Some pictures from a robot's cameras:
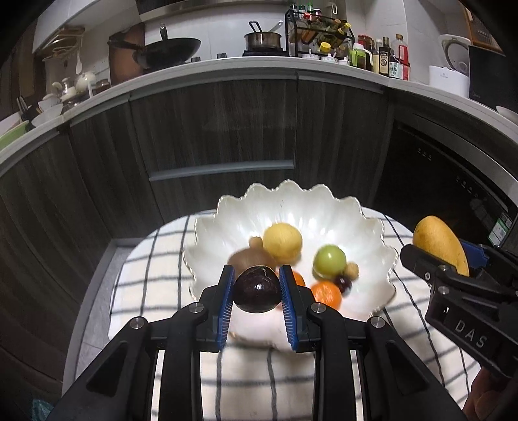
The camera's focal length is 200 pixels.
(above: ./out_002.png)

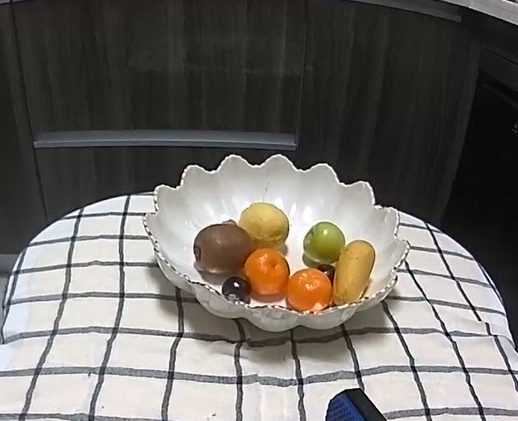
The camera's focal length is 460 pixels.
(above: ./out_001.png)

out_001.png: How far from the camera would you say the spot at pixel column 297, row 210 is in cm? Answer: about 60.4 cm
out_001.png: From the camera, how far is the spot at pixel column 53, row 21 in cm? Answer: about 81.4 cm
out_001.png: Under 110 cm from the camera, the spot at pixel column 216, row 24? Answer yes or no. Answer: yes
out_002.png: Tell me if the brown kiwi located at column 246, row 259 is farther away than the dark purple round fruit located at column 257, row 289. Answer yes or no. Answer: yes
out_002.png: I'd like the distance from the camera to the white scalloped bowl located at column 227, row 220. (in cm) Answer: about 32.4 cm
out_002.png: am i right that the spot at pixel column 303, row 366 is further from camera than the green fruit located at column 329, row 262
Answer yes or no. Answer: no
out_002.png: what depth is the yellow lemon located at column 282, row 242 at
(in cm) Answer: about 26.8 cm
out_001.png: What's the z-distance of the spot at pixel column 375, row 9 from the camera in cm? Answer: about 87.8 cm
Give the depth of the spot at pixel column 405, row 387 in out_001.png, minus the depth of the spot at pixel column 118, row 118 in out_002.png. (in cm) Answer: -14.1 cm
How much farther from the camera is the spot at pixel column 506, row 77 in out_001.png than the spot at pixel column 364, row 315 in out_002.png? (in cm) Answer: 63.1 cm
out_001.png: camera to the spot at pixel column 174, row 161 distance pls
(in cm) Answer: about 101.2 cm
